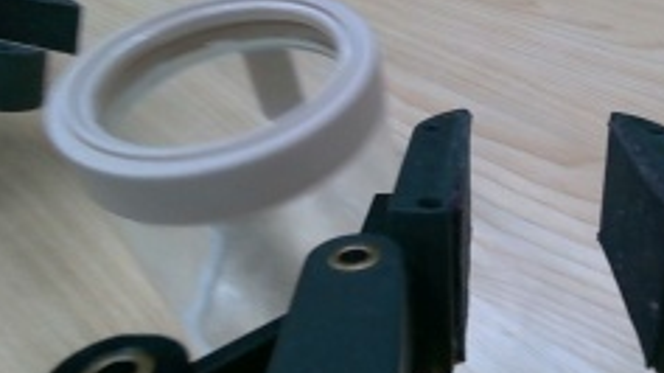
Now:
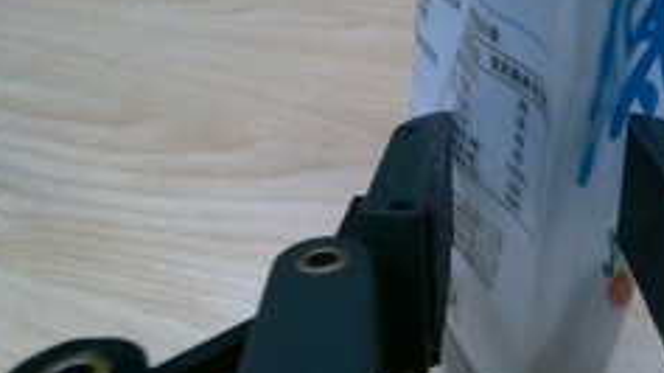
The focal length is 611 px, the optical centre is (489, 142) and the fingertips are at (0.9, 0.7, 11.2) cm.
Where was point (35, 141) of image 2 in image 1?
[489, 166]
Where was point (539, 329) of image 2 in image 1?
out of view
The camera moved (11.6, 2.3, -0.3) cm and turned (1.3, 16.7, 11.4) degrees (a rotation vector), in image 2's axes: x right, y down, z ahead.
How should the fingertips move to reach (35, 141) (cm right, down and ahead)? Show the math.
Same point in image 1: (489, 166)
Lens distortion: small
Without the rotation = (489, 166) rotated by (-1.3, -16.7, -11.4) degrees = (313, 199)
Parallax in x = 313 - 35 = 278 px
Pixels from centre = 313 - 489 = -176 px
Depth = (focal length * move right - pixels from centre * move ahead) / parallax = (611 * 11.6 - (-176) * (-0.3)) / 278 = (7087.6 - 52.8) / 278 = 7034.8 / 278 = 25.3 cm
Right of the camera ~ -19.0 cm
Down from the camera ~ 0.0 cm
Offset = (right, down, depth) - fingertips = (-19.0, 0.0, 25.3) - (0.9, 0.7, 11.2) = (-19.9, -0.7, 14.1) cm
Between the fingers? no
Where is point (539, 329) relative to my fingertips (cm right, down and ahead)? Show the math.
Same point in image 1: out of view, so can't triangulate
Depth by eye ~ 9.9 cm
Right of the camera = (x - centre x) * depth / focal length = (539 - 489) * 9.9 / 611 = 0.8 cm
Down from the camera = (y - centre y) * depth / focal length = (329 - 142) * 9.9 / 611 = 3.0 cm
Offset = (right, down, depth) - fingertips = (0.8, 3.0, 9.9) - (0.9, 0.7, 11.2) = (-0.1, 2.3, -1.3) cm
Between the fingers? no
